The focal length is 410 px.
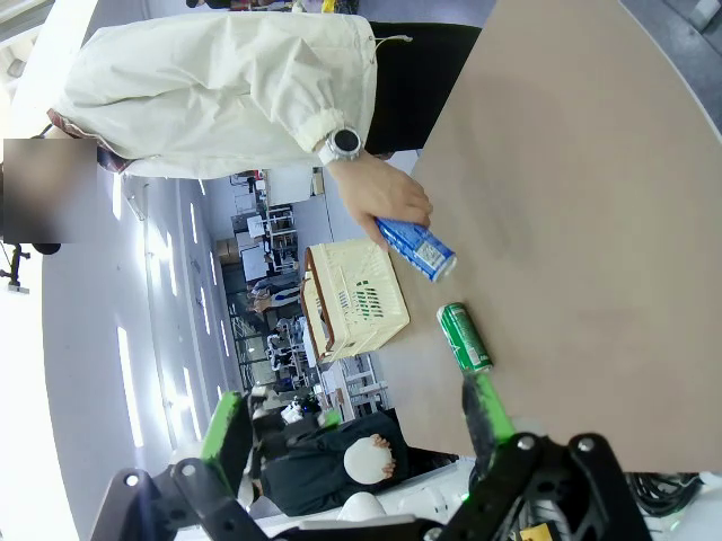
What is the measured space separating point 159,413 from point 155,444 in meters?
0.440

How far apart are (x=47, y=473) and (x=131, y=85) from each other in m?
2.206

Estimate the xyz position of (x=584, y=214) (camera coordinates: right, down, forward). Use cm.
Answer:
(25.1, -7.5, 40.1)

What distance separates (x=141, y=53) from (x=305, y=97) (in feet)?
0.975

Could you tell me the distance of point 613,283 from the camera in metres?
0.379

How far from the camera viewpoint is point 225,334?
4.764 metres

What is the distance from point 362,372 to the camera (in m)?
4.079

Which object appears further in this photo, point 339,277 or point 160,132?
point 339,277

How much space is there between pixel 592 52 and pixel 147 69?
2.055 ft

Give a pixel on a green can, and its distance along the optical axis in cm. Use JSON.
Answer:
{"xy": [465, 337], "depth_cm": 68.0}

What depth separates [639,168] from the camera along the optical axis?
0.313 metres

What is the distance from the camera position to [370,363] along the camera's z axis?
405.9cm

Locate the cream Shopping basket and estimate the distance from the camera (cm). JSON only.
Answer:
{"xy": [358, 295], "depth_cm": 98.8}

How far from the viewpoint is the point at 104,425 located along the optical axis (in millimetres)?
2366

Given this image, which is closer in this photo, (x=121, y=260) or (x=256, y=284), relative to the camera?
(x=121, y=260)

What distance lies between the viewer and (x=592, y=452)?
0.087 meters

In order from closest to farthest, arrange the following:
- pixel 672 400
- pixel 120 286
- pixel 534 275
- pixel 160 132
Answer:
pixel 672 400
pixel 534 275
pixel 160 132
pixel 120 286

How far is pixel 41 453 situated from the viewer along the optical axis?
62.94 inches

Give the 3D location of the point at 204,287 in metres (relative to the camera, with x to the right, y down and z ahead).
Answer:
(-1.933, 0.080, 4.761)
